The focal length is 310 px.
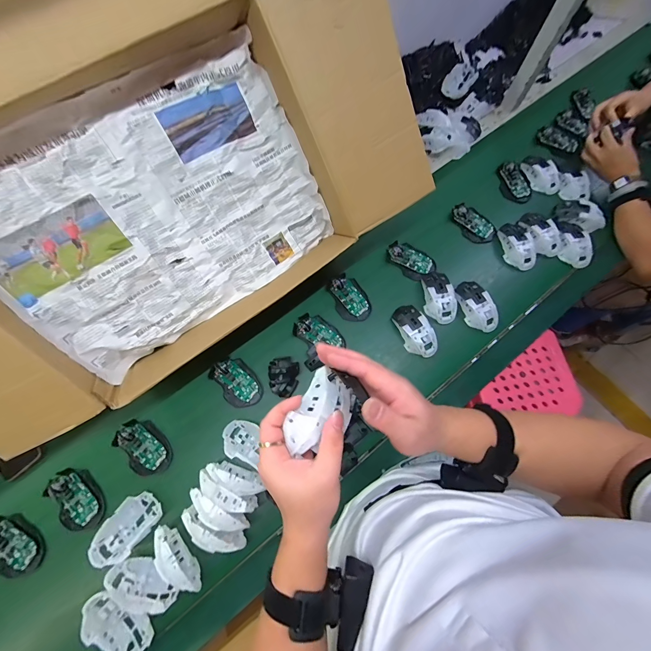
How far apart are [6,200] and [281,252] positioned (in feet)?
1.276

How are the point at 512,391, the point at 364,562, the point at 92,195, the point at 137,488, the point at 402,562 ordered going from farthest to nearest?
the point at 512,391
the point at 137,488
the point at 92,195
the point at 364,562
the point at 402,562

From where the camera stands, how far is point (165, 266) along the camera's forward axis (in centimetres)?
52.2

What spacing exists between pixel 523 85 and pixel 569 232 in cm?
41.7

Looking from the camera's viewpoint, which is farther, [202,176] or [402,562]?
[202,176]

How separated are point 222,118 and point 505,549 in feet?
2.102

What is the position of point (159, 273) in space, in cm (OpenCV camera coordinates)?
(-27.9, -8.7, 51.7)

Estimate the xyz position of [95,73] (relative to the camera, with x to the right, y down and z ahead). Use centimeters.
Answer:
(-28.4, -31.2, 37.9)

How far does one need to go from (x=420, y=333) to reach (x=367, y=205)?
0.270 meters

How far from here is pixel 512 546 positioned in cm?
24.5

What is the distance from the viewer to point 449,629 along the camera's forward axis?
0.716ft

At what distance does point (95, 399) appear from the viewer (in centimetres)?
45.8

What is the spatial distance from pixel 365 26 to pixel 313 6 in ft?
0.261

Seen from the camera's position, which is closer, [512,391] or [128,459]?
[128,459]

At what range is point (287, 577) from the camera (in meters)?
0.288

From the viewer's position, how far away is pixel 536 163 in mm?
753

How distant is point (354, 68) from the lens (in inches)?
17.80

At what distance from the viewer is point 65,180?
0.424m

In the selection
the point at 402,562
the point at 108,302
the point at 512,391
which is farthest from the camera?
the point at 512,391

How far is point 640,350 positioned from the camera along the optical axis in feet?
4.174

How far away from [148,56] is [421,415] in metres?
0.546

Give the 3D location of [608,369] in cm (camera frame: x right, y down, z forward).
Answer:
(128.2, 20.1, 139.2)

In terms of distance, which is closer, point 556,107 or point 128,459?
point 128,459
